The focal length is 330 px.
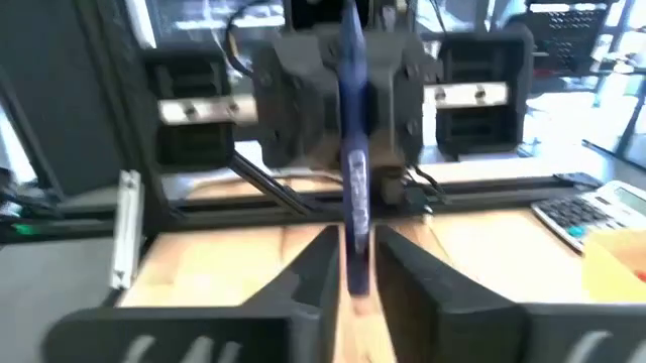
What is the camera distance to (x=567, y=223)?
0.472 meters

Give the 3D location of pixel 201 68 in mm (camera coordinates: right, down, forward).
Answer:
(-63, -57, 161)

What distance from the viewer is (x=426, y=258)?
0.080 m

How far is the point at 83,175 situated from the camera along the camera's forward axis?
2.494 m

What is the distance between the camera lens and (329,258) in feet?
0.259

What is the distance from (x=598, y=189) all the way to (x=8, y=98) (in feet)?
9.810

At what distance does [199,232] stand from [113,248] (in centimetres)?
11.7

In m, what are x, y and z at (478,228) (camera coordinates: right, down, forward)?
(0.226, 0.068, 0.492)

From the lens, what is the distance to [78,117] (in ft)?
7.845

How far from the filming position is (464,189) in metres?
0.563

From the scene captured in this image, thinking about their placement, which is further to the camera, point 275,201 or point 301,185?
point 301,185

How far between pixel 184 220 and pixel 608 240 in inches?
21.99

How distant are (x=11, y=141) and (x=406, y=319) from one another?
3.051 metres

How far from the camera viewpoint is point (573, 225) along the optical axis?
18.47 inches

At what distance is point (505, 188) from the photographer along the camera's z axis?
56.9 centimetres

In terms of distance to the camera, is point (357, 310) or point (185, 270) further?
point (185, 270)

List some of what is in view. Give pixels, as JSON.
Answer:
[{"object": "crayon", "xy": [353, 122]}]

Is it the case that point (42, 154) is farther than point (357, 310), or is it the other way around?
point (42, 154)
